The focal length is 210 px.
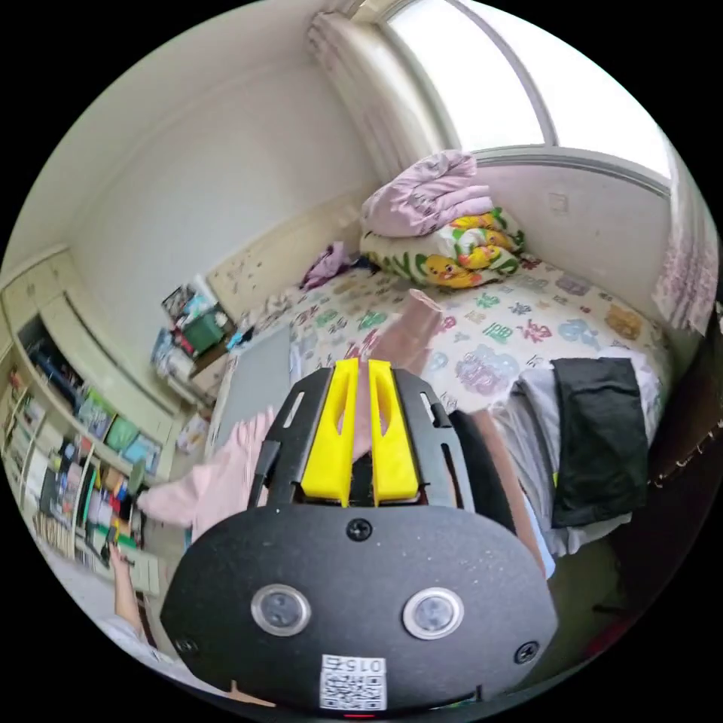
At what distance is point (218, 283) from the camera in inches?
77.36

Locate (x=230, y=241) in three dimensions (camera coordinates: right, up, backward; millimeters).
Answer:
(-1467, 1378, -1824)

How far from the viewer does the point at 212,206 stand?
5.030 feet

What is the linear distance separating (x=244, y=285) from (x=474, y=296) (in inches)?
89.30

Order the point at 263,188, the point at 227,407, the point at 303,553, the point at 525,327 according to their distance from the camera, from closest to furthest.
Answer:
the point at 303,553
the point at 525,327
the point at 227,407
the point at 263,188

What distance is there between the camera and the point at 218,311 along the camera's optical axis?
204.1 cm

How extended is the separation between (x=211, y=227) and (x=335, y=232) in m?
1.417

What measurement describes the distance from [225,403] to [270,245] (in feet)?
5.723

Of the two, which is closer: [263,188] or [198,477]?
[198,477]

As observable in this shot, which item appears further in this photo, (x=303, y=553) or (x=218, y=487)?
(x=218, y=487)

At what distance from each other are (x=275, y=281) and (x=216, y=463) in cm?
197.4

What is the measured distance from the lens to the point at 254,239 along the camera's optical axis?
6.204ft

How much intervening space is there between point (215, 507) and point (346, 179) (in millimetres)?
2923

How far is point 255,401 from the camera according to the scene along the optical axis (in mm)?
1013

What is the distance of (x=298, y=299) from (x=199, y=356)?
1.411 m

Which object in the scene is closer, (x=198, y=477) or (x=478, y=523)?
(x=478, y=523)

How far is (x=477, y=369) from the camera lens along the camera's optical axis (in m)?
0.624

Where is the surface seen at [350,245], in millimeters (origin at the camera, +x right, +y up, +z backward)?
(-138, 1343, -2137)

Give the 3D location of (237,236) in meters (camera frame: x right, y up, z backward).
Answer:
(-1.376, 1.419, -1.826)

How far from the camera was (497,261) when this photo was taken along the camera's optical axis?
0.803m

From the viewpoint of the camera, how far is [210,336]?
1.964m

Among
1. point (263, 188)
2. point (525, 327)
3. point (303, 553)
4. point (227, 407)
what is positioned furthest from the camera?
point (263, 188)

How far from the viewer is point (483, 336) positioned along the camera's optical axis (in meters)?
0.707
